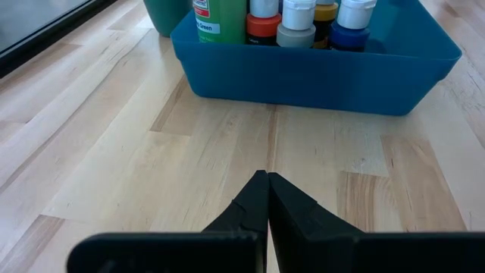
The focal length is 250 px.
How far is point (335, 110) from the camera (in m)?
0.255
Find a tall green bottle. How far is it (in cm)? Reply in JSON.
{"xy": [162, 12], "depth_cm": 35.2}
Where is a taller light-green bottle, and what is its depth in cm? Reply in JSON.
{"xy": [220, 14], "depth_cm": 20.9}
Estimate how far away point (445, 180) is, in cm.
19.7
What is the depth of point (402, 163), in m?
0.209
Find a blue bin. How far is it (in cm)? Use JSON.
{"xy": [377, 80], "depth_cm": 21.5}
